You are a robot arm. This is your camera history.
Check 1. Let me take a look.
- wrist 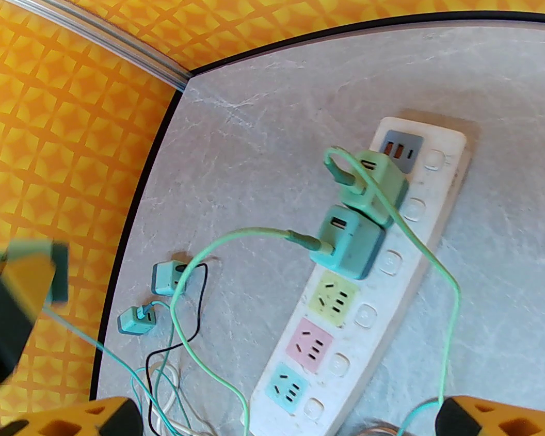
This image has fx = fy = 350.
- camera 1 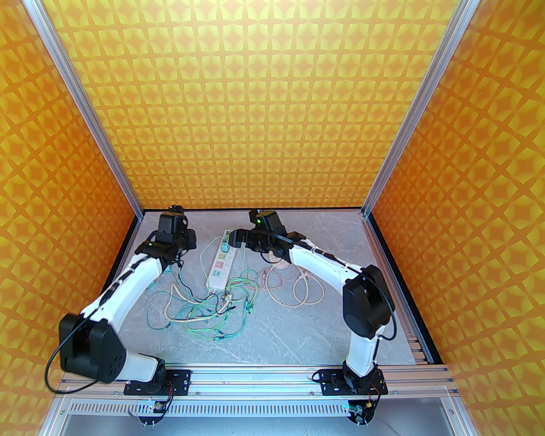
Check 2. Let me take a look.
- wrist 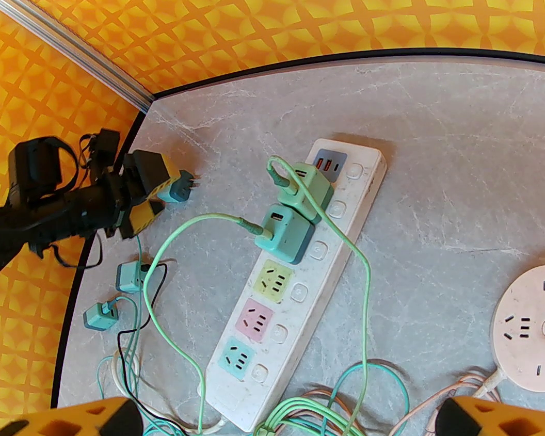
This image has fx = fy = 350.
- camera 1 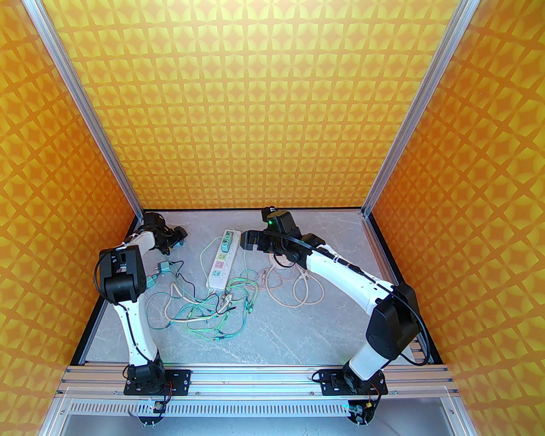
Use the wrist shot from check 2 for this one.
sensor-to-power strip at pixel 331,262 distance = 30.0 cm.
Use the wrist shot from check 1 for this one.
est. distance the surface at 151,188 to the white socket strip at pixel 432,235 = 46.8 cm.
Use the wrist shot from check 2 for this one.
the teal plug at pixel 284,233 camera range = 28.4 cm.
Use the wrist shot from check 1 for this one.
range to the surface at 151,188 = 56.3 cm.
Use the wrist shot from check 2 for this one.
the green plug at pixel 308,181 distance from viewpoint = 29.0 cm.
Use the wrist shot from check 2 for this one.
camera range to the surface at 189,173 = 47.9 cm.
